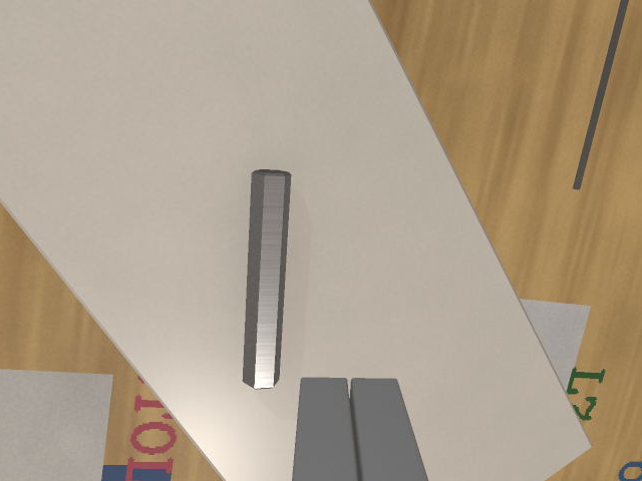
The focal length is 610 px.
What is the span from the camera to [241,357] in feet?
0.46

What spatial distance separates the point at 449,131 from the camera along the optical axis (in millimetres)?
171

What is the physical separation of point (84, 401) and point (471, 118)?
13.2cm

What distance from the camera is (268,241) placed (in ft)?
0.42

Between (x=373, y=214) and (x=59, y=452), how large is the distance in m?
0.11

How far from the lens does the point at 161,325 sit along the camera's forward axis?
134mm

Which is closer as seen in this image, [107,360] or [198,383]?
[198,383]

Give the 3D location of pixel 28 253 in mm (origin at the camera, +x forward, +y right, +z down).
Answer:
(149, -73, 3)

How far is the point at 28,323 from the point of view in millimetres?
153

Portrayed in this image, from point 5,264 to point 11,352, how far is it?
0.93 inches

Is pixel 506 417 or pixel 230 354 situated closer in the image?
pixel 230 354

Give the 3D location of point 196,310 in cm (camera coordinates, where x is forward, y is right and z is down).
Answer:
(13.5, -2.8, 1.6)

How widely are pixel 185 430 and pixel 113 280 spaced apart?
40 mm

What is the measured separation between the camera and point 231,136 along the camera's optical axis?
129 mm

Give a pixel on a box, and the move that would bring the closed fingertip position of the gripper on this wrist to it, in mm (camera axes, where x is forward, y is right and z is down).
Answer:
(166, 212), offset (12, -38, -38)

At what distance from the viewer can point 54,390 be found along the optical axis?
6.23 inches

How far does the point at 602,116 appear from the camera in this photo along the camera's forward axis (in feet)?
0.60
